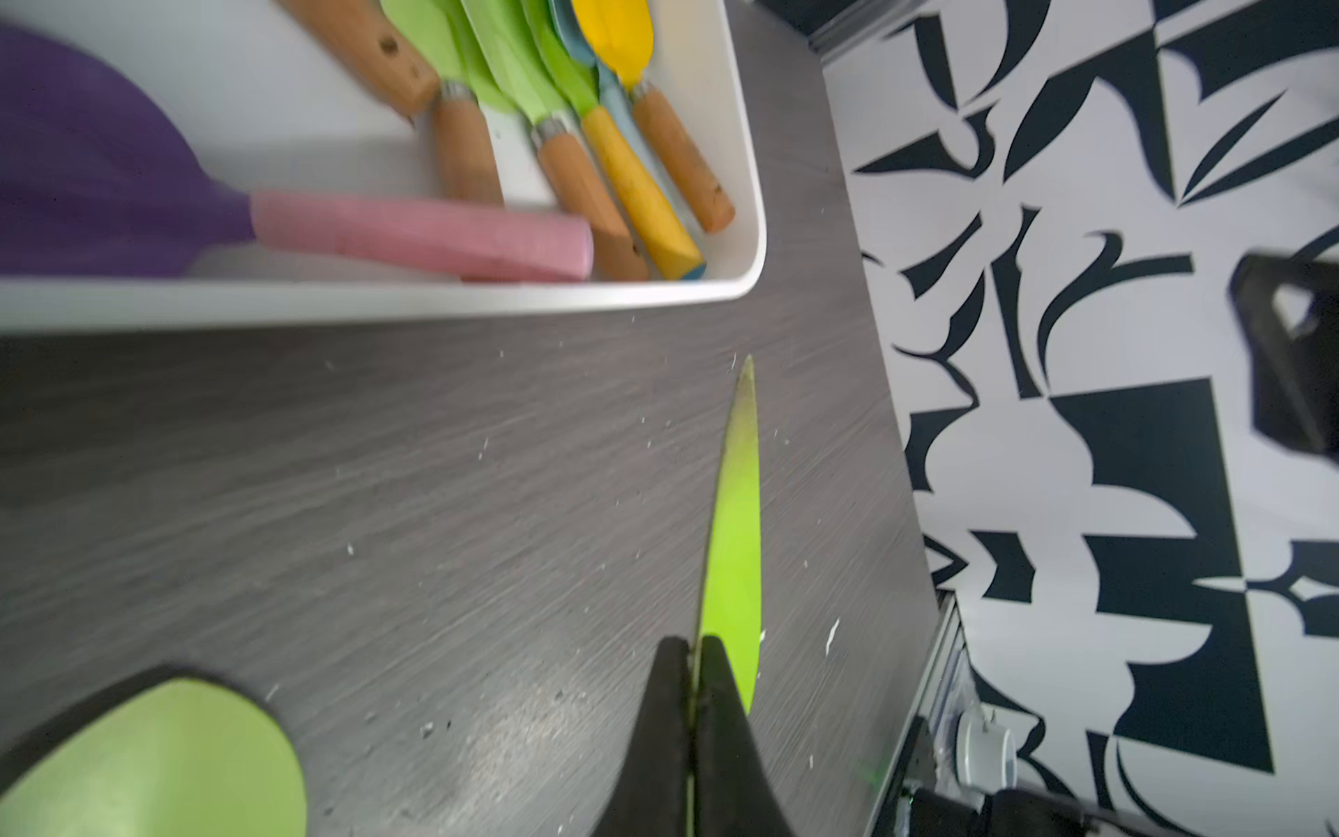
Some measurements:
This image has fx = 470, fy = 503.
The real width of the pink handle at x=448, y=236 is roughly 21 millimeters.
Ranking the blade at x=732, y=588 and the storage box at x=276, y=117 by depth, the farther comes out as the storage box.
